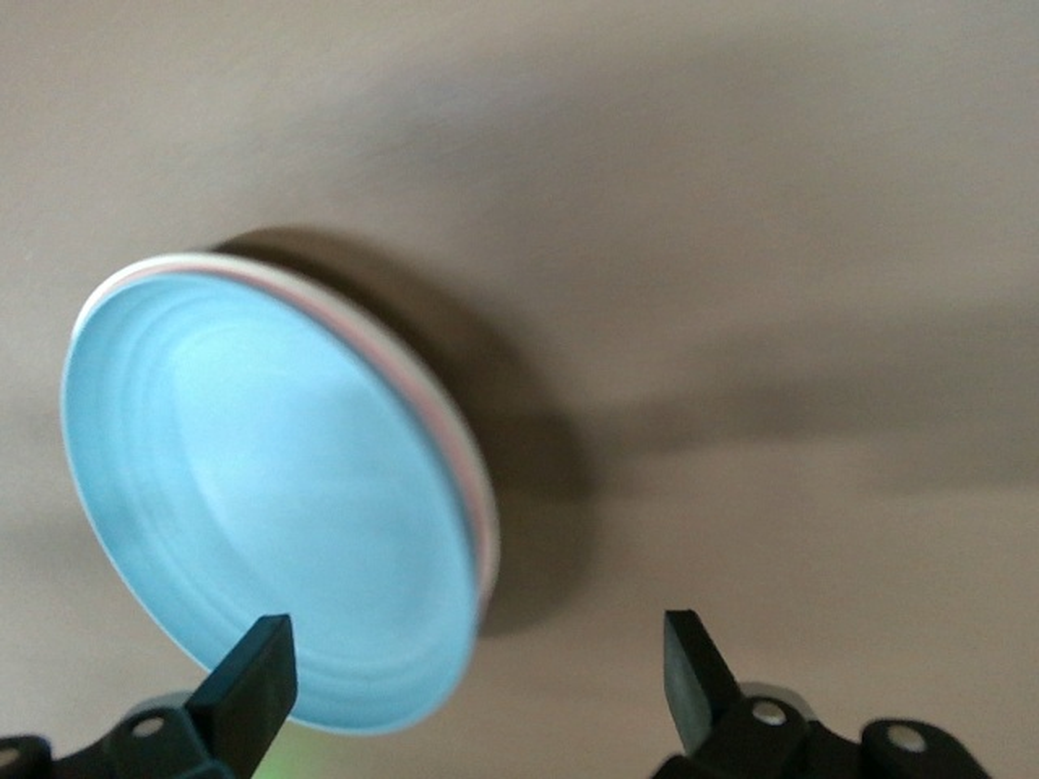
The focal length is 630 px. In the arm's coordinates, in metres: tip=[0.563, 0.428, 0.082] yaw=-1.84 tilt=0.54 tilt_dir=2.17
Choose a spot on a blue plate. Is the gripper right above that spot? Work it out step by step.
Blue plate: pixel (260, 489)
Where the gripper would land: (569, 454)
Error right in the image ≈ -0.133 m
Error up in the image ≈ -0.038 m
Image right, in the arm's axes = (cos(yaw), sin(yaw)) = (cos(-1.84), sin(-1.84)) = (-0.266, -0.964)
Image up, in the arm's axes = (-sin(yaw), cos(yaw)) = (0.964, -0.266)
Move = error right · image right + error up · image up = -0.133 · (-0.266, -0.964) + (-0.038) · (0.964, -0.266) = (-0.001, 0.138) m
Goal = tip + move = (0.563, 0.428) + (-0.001, 0.138) = (0.562, 0.566) m
Length of the move = √((-0.001)² + 0.138²) = 0.138 m
Lined up (within 0.02 m)? 0.138 ≥ 0.02, so no
